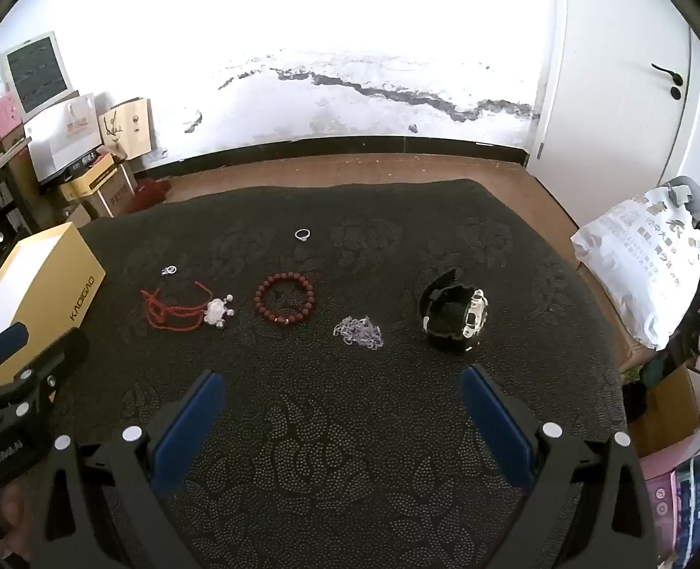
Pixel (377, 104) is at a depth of 131.3 cm.
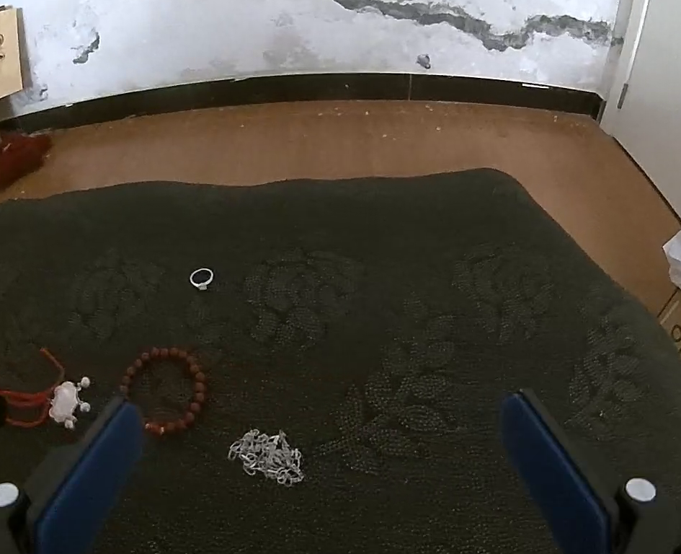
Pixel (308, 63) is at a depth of 141.9 cm.
